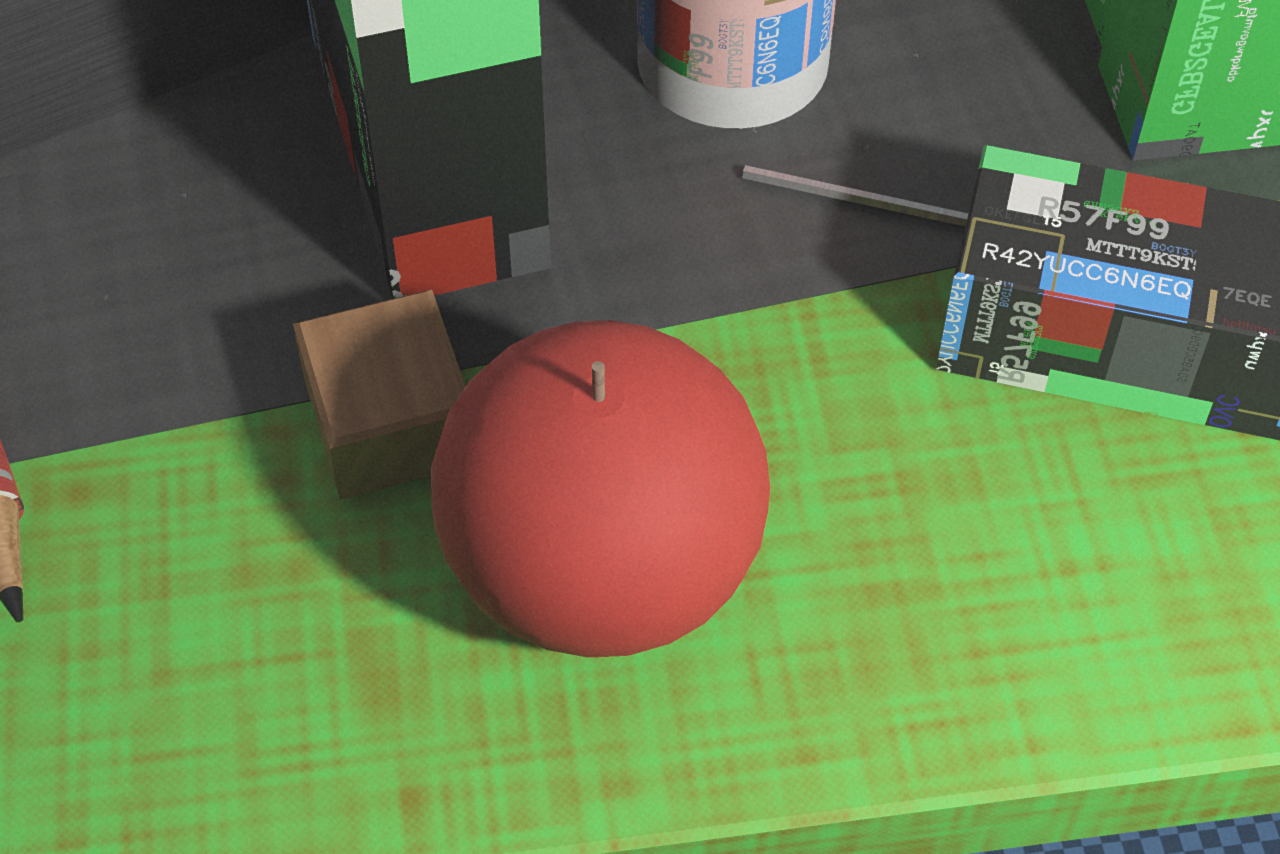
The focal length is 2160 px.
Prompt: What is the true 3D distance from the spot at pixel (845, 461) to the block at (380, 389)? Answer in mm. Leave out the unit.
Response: 109

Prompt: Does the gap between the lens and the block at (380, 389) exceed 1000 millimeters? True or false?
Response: False.

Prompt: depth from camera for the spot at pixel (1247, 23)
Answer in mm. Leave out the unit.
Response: 524

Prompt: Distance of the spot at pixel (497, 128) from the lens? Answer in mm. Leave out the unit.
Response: 493

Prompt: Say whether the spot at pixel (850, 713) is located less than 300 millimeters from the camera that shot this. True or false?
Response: False.

